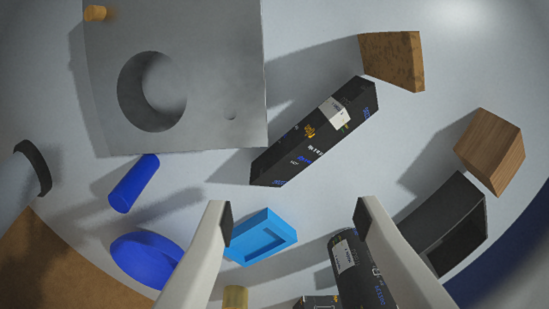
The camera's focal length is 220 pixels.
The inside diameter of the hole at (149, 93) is 5 cm.
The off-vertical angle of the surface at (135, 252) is 46°.
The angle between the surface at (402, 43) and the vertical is 0°.
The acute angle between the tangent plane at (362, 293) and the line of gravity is 0°.
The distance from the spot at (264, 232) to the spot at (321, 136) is 12 cm.
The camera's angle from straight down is 28°.
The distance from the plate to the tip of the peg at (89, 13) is 1 cm.
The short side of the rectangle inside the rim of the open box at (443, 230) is 10 cm.
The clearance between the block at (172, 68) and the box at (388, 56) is 7 cm.
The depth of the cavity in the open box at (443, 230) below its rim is 5 cm.
